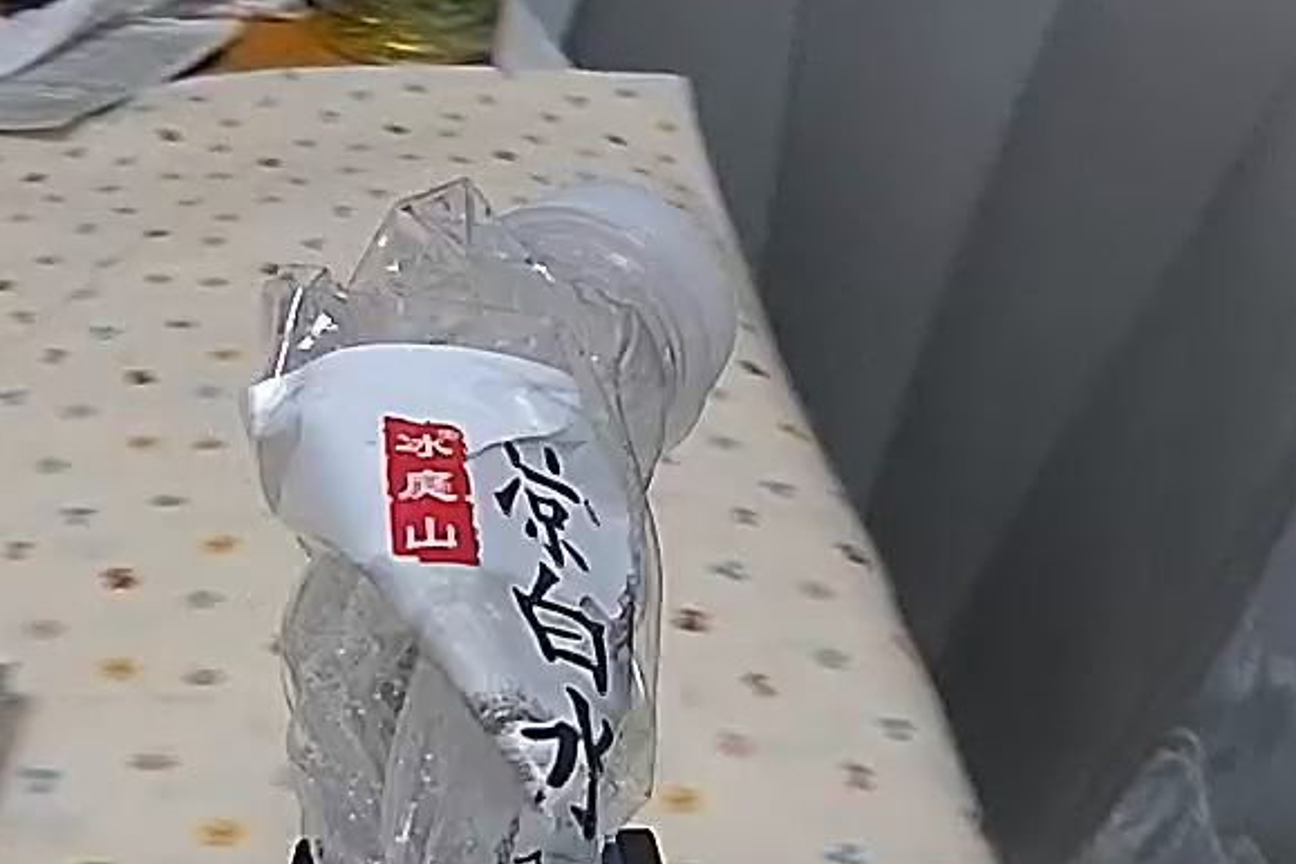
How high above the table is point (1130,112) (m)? It's 0.020 m up.
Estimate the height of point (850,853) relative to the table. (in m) It's 0.000 m up.
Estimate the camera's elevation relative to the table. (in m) The camera is at 0.205 m.
